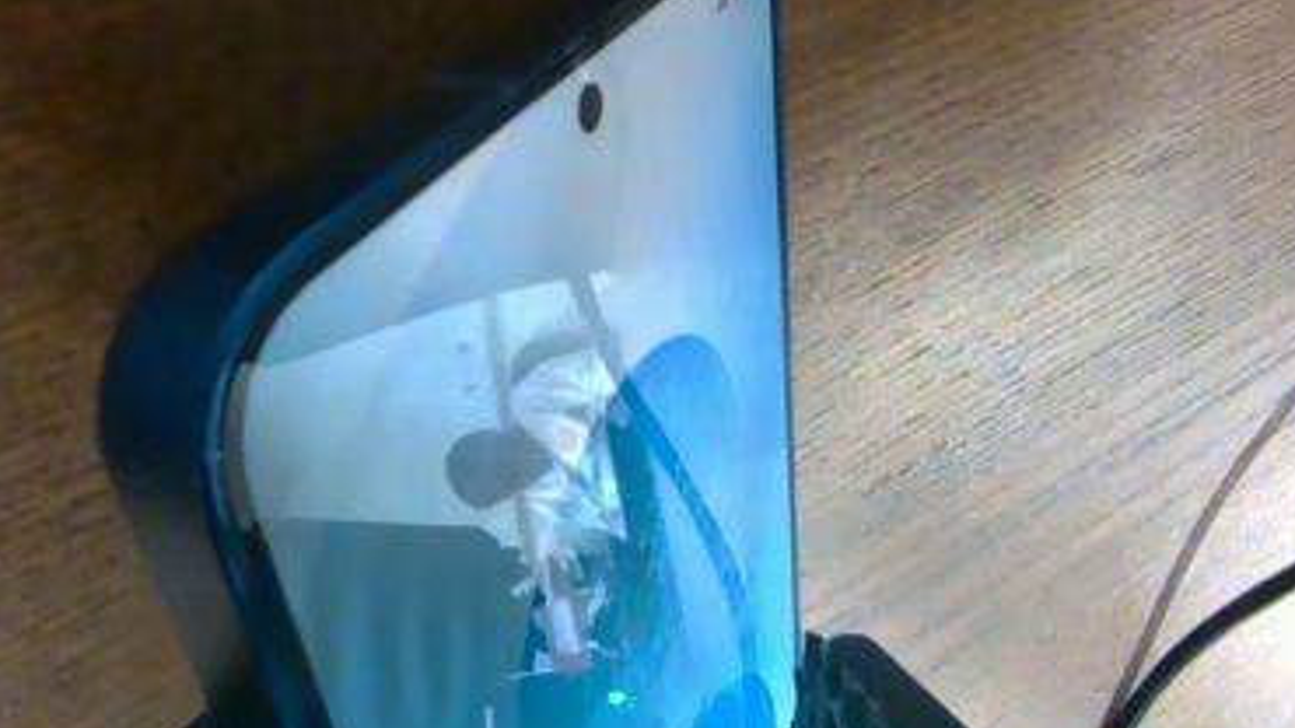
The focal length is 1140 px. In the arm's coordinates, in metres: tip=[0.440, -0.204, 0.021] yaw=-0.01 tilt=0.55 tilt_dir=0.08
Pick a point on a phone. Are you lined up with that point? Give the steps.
Phone: pixel (449, 446)
Where the gripper would land: (583, 669)
Gap right in the picture ~ -0.010 m
Gap up in the picture ~ 0.025 m
Picture right, in the arm's axes = (cos(yaw), sin(yaw)) = (cos(-0.01), sin(-0.01)) = (1.000, -0.010)
Picture up, in the arm's axes = (-sin(yaw), cos(yaw)) = (0.010, 1.000)
Move = gap right * picture right + gap up * picture up = -0.010 * (1.000, -0.010) + 0.025 * (0.010, 1.000) = (-0.010, 0.025) m
Target = tip + move = (0.440, -0.204) + (-0.010, 0.025) = (0.430, -0.179) m
Length of the move = sqrt((-0.010)**2 + 0.025**2) = 0.027 m
Lined up (within 0.02 m)? 0.027 >= 0.02, so no
